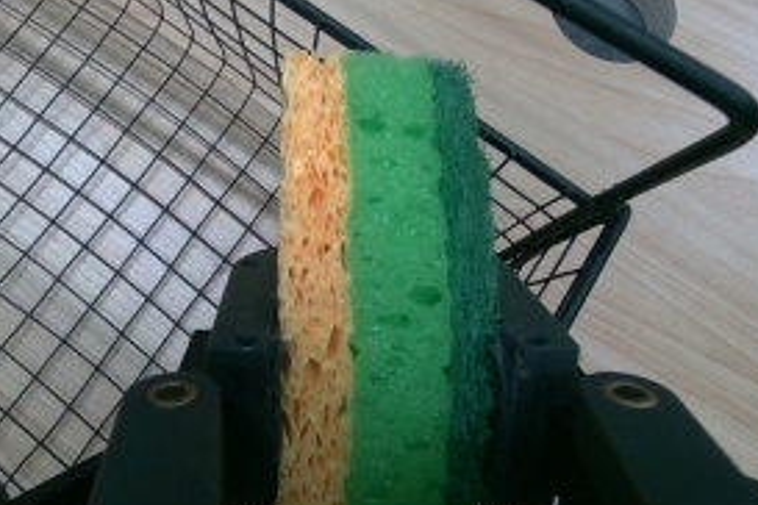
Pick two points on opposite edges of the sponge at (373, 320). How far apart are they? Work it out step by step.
True size ~ 2.7 cm
Edges: (283, 319), (496, 323)
Apparent size = sqrt((496 - 283)**2 + (323 - 319)**2) = 213 px
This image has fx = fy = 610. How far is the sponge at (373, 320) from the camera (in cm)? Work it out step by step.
Distance = focal length * true size / apparent size = 610 * 2.7 / 213 = 7.7 cm
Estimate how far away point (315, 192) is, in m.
0.078
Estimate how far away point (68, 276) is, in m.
0.187
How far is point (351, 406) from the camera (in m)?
0.073
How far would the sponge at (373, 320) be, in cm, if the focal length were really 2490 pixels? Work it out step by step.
Distance = focal length * true size / apparent size = 2490 * 2.7 / 213 = 31.6 cm
